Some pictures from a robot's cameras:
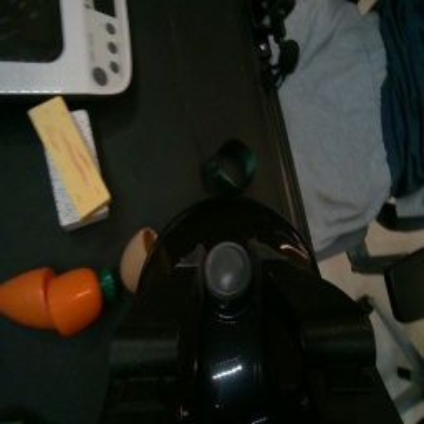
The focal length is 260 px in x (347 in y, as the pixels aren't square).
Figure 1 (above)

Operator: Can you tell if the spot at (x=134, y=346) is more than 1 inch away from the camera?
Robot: yep
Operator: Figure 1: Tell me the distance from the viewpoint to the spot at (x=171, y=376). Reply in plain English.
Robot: 3 inches from the camera.
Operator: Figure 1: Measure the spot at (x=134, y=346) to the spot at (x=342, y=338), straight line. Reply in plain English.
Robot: Straight line: 2 inches.
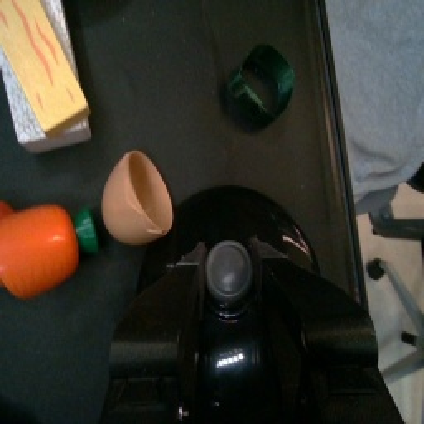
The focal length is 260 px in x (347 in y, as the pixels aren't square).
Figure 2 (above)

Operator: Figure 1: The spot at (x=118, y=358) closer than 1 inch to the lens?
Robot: nope
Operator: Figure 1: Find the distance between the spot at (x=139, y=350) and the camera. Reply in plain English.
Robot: I'd say 3 inches.
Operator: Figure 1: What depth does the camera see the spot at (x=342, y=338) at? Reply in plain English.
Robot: 3 inches from the camera.
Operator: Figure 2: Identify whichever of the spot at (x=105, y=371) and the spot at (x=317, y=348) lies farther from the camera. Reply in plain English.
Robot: The spot at (x=105, y=371), I'd say.
